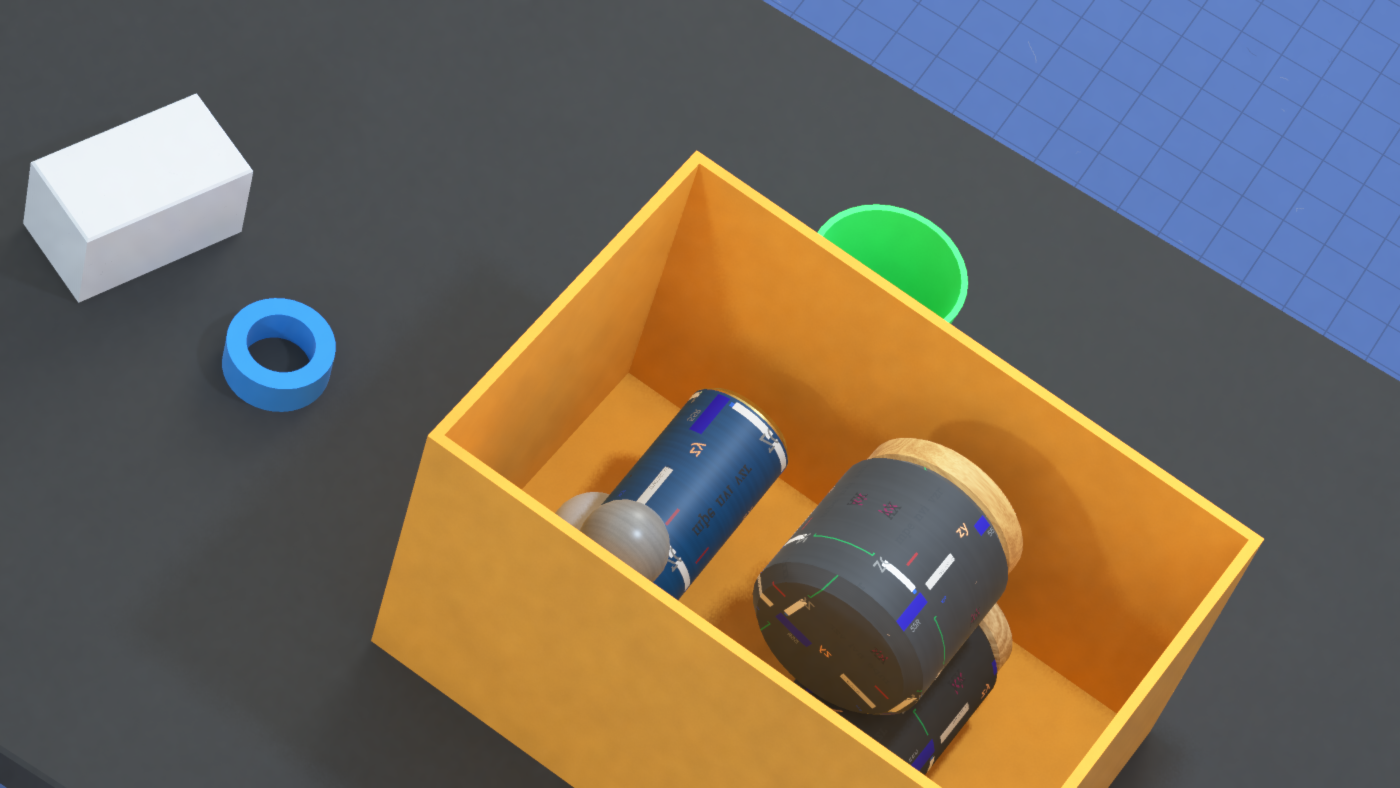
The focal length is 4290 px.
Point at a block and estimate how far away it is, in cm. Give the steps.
Location: (137, 197)
Opposite edges: (35, 240), (238, 152)
Span in the image = sqrt((238 - 35)**2 + (240 - 152)**2) = 221 px
True span ~ 10.2 cm
Depth = focal length * true span / span in the image = 4290 * 10.2 / 221 = 198.0 cm
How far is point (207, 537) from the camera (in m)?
1.926
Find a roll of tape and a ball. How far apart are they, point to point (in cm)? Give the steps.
Roll of tape: pixel (287, 327), depth ~ 198.5 cm
Ball: pixel (631, 535), depth ~ 182.4 cm
Difference across the image ~ 18.5 cm
Depth difference = 198.5 - 182.4 = 16.1 cm
Total distance = sqrt(difference across the image**2 + depth difference**2) = sqrt(18.5**2 + 16.1**2) = 24.5 cm
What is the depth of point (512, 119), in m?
2.090
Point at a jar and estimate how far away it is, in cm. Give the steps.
Location: (888, 576)
Opposite edges: (812, 513), (967, 637)
Span in the image = sqrt((967 - 812)**2 + (637 - 513)**2) = 198 px
True span ~ 8.5 cm
Depth = focal length * true span / span in the image = 4290 * 8.5 / 198 = 184.2 cm
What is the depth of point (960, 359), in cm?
186.5
